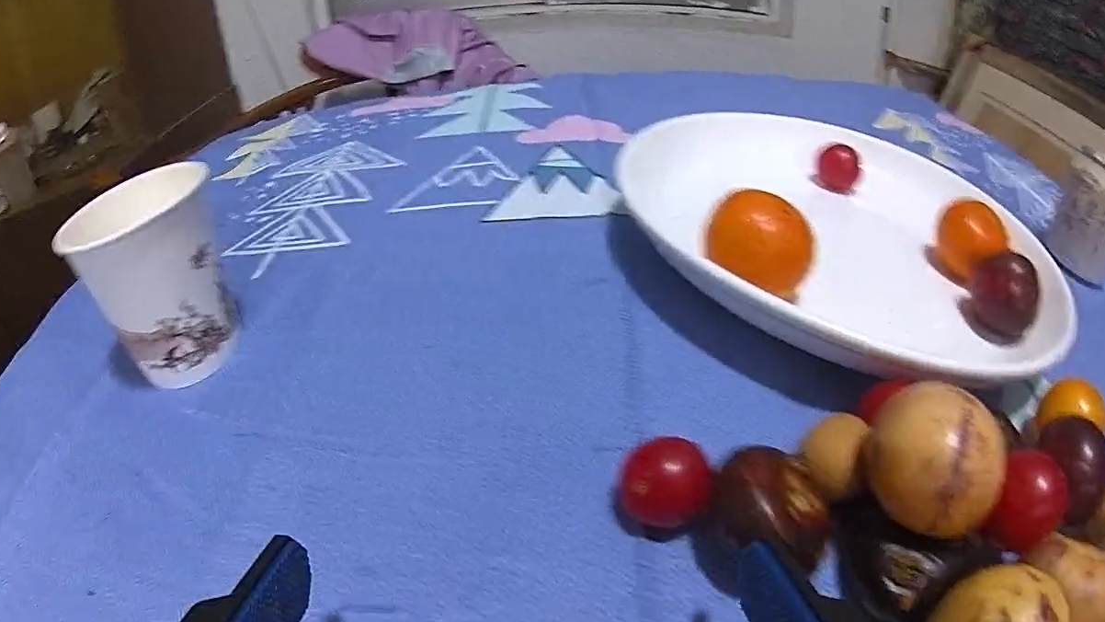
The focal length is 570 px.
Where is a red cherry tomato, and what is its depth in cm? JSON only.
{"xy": [666, 483], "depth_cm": 14.8}
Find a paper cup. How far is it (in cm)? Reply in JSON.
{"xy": [140, 247], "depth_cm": 17.1}
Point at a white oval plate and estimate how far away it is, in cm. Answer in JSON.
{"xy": [875, 309], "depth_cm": 21.9}
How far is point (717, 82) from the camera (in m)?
0.476
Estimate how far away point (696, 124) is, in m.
0.313
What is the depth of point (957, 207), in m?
0.222
